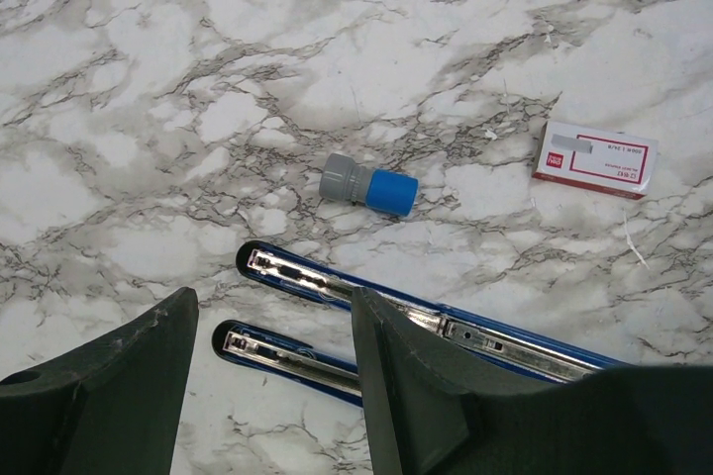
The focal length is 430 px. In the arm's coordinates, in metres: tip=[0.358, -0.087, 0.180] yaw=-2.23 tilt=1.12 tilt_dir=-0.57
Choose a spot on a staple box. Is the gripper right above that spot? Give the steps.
Staple box: at (597, 160)
Where the gripper would land: (325, 323)
Gap right in the picture: about 0.186 m
Gap up in the picture: about 0.101 m
Picture right, in the arm's axes = (cos(yaw), sin(yaw)) = (cos(-2.23), sin(-2.23)) = (-0.612, -0.790)
Picture up, in the arm's axes = (-sin(yaw), cos(yaw)) = (0.790, -0.612)
Move = gap right * picture right + gap up * picture up = 0.186 * (-0.612, -0.790) + 0.101 * (0.790, -0.612) = (-0.034, -0.209) m
New position = tip + move = (0.358, -0.087) + (-0.034, -0.209) = (0.324, -0.296) m
Length of the move = sqrt((-0.034)^2 + (-0.209)^2) = 0.212 m
Lined up (within 0.02 m)? 0.212 >= 0.02, so no
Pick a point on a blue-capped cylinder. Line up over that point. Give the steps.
Blue-capped cylinder: at (381, 188)
Where the gripper would land: (325, 323)
Gap right in the picture: about 0.043 m
Gap up in the picture: about 0.086 m
Picture right, in the arm's axes = (cos(yaw), sin(yaw)) = (cos(-2.23), sin(-2.23)) = (-0.612, -0.790)
Picture up, in the arm's axes = (-sin(yaw), cos(yaw)) = (0.790, -0.612)
Move = gap right * picture right + gap up * picture up = 0.043 * (-0.612, -0.790) + 0.086 * (0.790, -0.612) = (0.042, -0.087) m
New position = tip + move = (0.358, -0.087) + (0.042, -0.087) = (0.400, -0.174) m
Length of the move = sqrt(0.042^2 + (-0.087)^2) = 0.097 m
Already lined up (within 0.02 m)? 0.097 >= 0.02, so no
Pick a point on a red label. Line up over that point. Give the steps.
Red label: at (554, 157)
Where the gripper would land: (325, 323)
Gap right in the picture: about 0.160 m
Gap up in the picture: about 0.106 m
Picture right, in the arm's axes = (cos(yaw), sin(yaw)) = (cos(-2.23), sin(-2.23)) = (-0.612, -0.790)
Picture up, in the arm's axes = (-sin(yaw), cos(yaw)) = (0.790, -0.612)
Move = gap right * picture right + gap up * picture up = 0.160 * (-0.612, -0.790) + 0.106 * (0.790, -0.612) = (-0.014, -0.191) m
New position = tip + move = (0.358, -0.087) + (-0.014, -0.191) = (0.344, -0.278) m
Length of the move = sqrt((-0.014)^2 + (-0.191)^2) = 0.192 m
Already lined up (within 0.02 m)? 0.192 >= 0.02, so no
